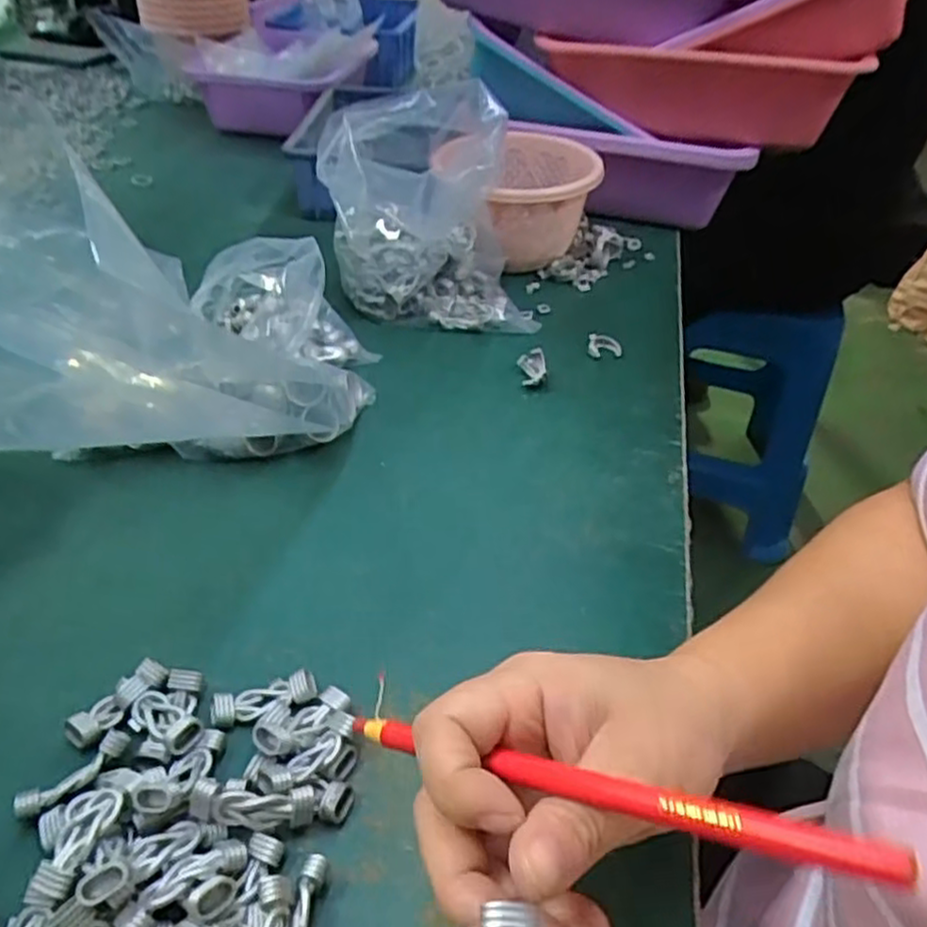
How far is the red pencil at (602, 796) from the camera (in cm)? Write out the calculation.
Opposite edges: (351, 729), (917, 870)
True size across the view ≈ 16.8 cm
Size in pixels = √((917 - 351)² + (870 - 729)²) = 583 px
Focal length ≈ 730 px
Depth = focal length × true size / size in pixels = 730 × 16.8 / 583 = 21.0 cm
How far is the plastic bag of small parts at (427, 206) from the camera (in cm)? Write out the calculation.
Opposite edges: (419, 88), (459, 331)
True size across the view ≈ 18.7 cm
Size in pixels = √((459 - 419)² + (331 - 88)²) = 246 px
Depth = focal length × true size / size in pixels = 730 × 18.7 / 246 = 55.5 cm
